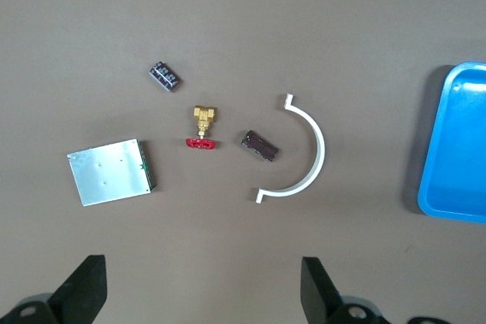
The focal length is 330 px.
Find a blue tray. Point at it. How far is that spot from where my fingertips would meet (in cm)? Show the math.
Where the fingertips would meet: pixel (203, 275), depth: about 16.4 cm
Blue tray: pixel (461, 147), depth: about 57.5 cm
Ahead = object depth - fingertip depth = 57.5 - 16.4 = 41.1 cm
Right of the fingertips: about 42.5 cm
Down from the fingertips: about -6.6 cm
Distance = sqrt(ahead^2 + right^2 + down^2) = sqrt(41.1^2 + 42.5^2 + (-6.6)^2) = 59.5 cm
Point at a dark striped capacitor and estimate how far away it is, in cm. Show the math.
Location: (166, 77)
Edge pixels: (154, 65), (175, 86)
Size in pixels = sqrt((175 - 154)^2 + (86 - 65)^2) = 30 px
Physical size: about 5.0 cm
Depth = focal length * physical size / size in pixels = 330 * 5.0 / 30 = 55.0 cm
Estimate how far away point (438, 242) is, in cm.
60.9
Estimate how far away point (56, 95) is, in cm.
60.0
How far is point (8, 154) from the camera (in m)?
0.623
